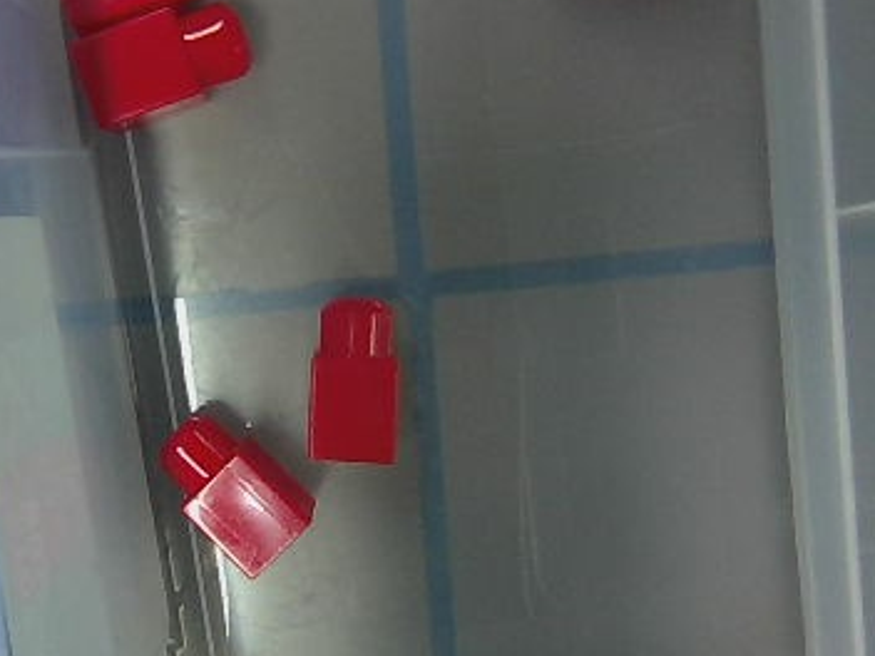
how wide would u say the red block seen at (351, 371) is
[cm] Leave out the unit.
3.0
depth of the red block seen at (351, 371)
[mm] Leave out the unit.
398
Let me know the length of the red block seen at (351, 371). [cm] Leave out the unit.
5.7
